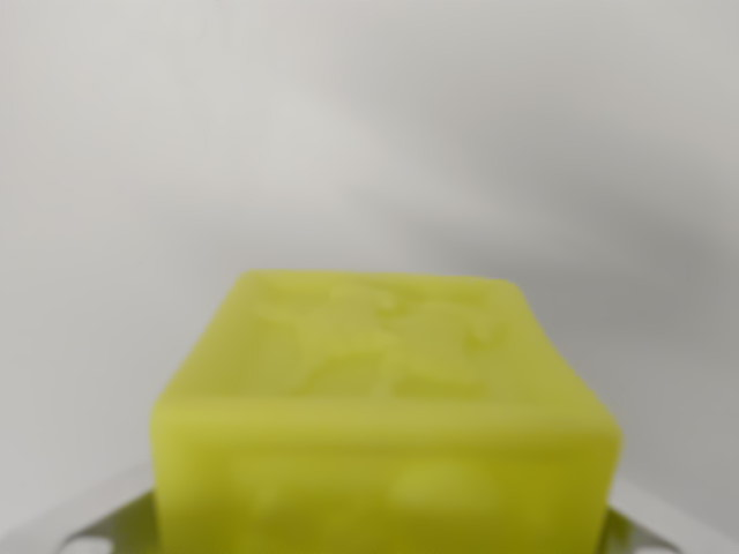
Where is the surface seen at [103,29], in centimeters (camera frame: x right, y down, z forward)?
(-9.4, -8.5, 20.1)

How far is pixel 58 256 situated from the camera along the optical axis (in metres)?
0.224

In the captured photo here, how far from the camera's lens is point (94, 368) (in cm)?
23.7

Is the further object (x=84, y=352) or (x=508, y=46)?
(x=84, y=352)

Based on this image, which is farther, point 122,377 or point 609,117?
point 122,377

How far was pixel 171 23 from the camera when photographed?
0.201 m

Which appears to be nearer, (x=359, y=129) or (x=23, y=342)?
(x=359, y=129)

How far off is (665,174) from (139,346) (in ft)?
0.697

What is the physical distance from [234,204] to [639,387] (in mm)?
177

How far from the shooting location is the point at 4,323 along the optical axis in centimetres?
23.1

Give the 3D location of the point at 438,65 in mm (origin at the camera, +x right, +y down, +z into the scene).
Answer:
(21, -75, 206)

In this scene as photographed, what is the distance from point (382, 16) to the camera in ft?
0.660

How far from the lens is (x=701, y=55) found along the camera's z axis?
0.205m

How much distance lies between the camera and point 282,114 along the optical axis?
0.689 feet

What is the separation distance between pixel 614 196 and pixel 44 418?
0.243m

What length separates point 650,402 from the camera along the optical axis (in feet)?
0.798

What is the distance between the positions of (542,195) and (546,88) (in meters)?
0.038

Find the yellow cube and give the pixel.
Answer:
(381, 416)

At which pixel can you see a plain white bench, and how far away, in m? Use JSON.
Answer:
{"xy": [370, 127], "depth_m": 0.211}
